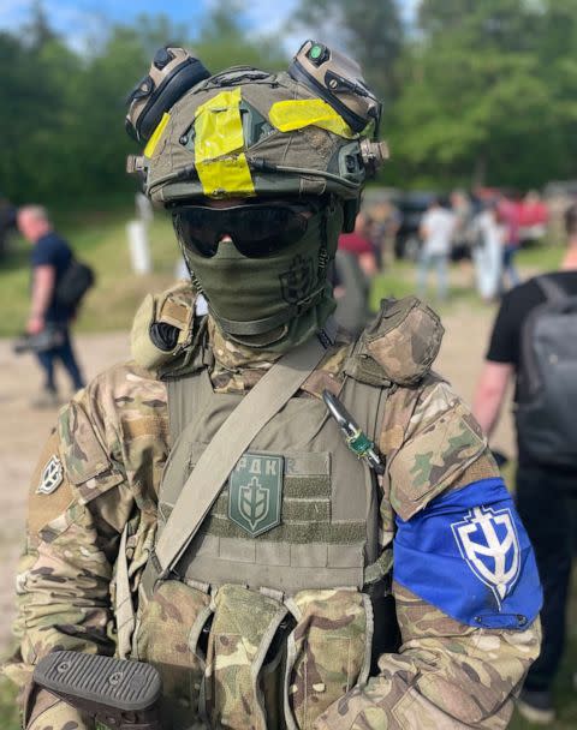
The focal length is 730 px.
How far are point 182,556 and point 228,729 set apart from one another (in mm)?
357

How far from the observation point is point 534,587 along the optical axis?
149 centimetres

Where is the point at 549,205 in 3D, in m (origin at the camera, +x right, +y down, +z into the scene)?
(7.65, -4.66, 21.44)

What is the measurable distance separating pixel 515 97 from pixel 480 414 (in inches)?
1355

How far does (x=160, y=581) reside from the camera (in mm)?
1562

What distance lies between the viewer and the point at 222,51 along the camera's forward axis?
4597 centimetres

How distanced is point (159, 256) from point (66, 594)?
14.5 m

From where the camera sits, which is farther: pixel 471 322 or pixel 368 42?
pixel 368 42

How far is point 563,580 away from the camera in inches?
116

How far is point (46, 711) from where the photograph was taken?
1.47 meters

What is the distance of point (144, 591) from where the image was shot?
160 centimetres

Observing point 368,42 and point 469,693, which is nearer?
point 469,693

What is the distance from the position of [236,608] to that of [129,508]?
36 cm

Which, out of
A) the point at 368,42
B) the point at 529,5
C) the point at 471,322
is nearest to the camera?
the point at 471,322

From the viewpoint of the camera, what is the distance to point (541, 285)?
2.84 metres

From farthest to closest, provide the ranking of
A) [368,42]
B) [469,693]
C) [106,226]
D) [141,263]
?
[368,42], [106,226], [141,263], [469,693]

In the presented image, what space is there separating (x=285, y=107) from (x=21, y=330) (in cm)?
1093

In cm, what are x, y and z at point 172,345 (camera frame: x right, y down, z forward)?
(-26, -4, 163)

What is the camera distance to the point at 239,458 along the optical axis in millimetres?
1521

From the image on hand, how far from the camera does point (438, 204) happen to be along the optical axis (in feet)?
44.0

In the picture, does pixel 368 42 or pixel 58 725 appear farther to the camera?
pixel 368 42

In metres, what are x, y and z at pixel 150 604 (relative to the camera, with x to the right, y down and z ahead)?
(-0.29, 0.50, 1.54)

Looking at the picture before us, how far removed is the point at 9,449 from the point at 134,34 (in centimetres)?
5185
